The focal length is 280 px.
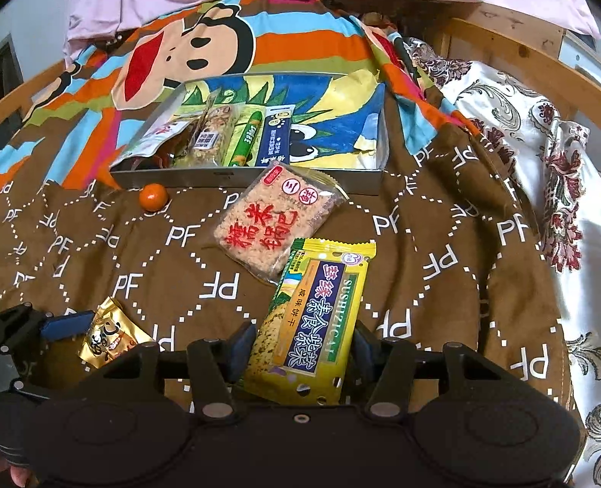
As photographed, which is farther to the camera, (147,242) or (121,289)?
(147,242)

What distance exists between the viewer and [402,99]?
35.8cm

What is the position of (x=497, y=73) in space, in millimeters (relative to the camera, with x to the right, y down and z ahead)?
(315, -282, 318)

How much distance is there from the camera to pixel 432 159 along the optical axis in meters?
0.30

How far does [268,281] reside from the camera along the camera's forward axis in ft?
0.74

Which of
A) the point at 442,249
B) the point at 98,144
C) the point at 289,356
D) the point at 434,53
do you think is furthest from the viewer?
the point at 434,53

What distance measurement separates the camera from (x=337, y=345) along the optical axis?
123 mm

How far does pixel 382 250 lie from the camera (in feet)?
0.77

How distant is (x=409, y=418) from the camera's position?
1.99 inches

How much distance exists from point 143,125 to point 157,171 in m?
0.15

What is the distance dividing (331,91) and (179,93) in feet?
0.90

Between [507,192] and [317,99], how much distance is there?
32.1cm

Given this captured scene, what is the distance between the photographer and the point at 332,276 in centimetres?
14.8

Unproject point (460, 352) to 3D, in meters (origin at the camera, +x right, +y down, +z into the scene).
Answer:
(0.052, 0.035, 0.077)

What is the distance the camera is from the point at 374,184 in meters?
0.28

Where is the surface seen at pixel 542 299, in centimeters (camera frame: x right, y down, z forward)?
(17.2, 3.6, 14.6)

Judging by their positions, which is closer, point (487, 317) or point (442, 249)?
point (487, 317)

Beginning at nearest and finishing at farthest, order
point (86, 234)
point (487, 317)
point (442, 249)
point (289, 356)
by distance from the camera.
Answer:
point (289, 356) < point (487, 317) < point (442, 249) < point (86, 234)

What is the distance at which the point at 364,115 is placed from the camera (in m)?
0.37

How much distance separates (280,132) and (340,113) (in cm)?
10.4

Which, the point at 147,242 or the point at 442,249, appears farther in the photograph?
the point at 147,242

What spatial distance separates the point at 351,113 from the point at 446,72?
23.1cm

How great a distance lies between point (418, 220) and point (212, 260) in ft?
0.62
